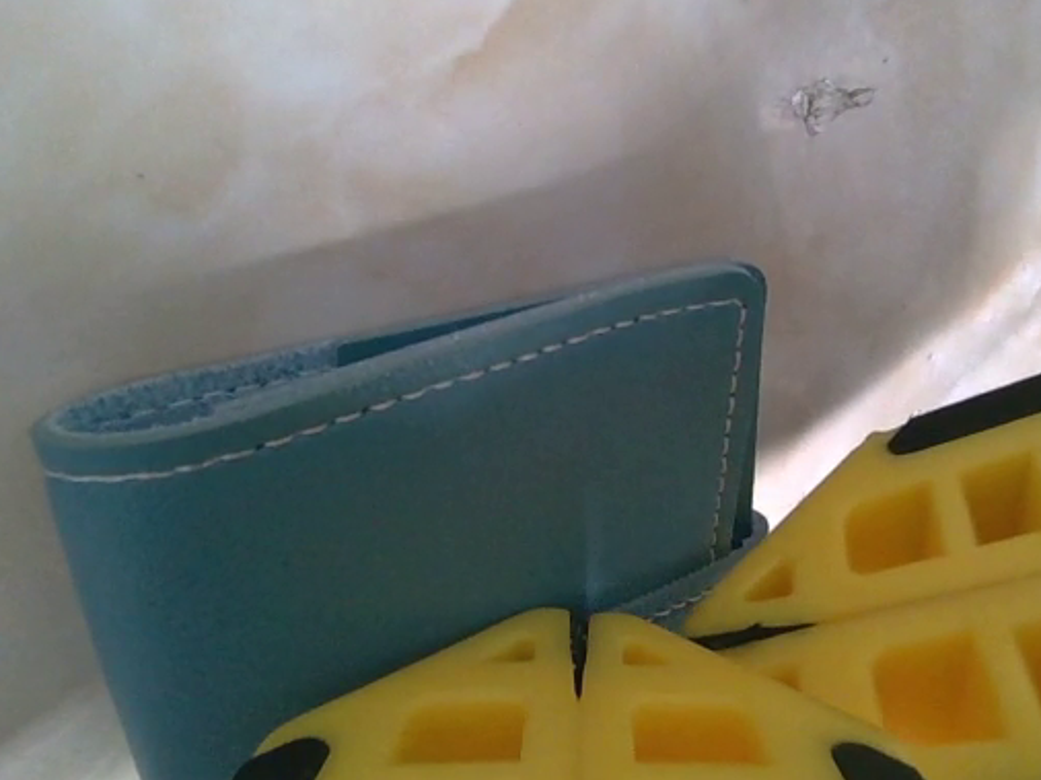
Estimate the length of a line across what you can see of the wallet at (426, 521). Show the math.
Real span ≈ 7.2 cm
Endpoints: (91, 633), (756, 411)
Apparent span = sqrt((756 - 91)^2 + (633 - 411)^2) = 701 px
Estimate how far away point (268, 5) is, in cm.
6.8
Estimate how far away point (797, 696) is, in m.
0.07
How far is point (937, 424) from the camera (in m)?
0.10
